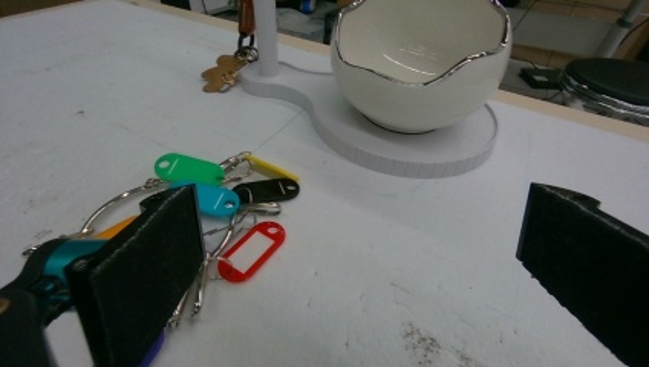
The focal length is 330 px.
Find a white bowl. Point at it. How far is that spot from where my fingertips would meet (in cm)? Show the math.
Where the fingertips would meet: at (350, 202), depth ~ 11.2 cm
White bowl: at (423, 49), depth ~ 29.5 cm
Ahead = object depth - fingertip depth = 29.5 - 11.2 = 18.3 cm
Right of the fingertips ~ 7.9 cm
Down from the fingertips ~ -12.5 cm
Straight-line distance = sqrt(ahead**2 + right**2 + down**2) = sqrt(18.3**2 + 7.9**2 + (-12.5)**2) = 23.5 cm
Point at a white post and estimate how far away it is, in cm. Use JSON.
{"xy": [262, 26], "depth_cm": 31.0}
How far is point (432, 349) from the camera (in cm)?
16.0
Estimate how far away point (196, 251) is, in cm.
8.6
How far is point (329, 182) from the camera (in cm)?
24.6
